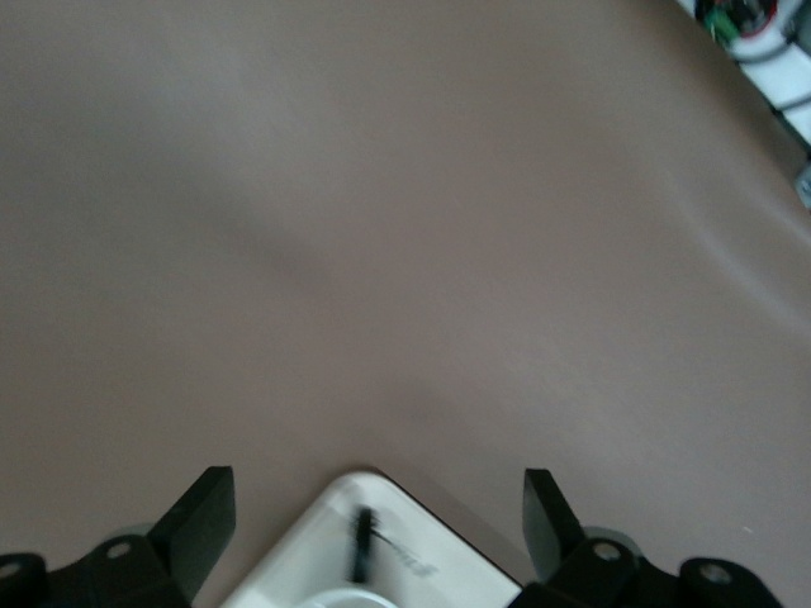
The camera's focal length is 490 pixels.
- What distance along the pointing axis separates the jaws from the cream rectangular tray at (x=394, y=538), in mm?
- 235 mm.
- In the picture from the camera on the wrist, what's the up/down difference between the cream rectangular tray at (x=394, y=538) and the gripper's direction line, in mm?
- Down by 153 mm.
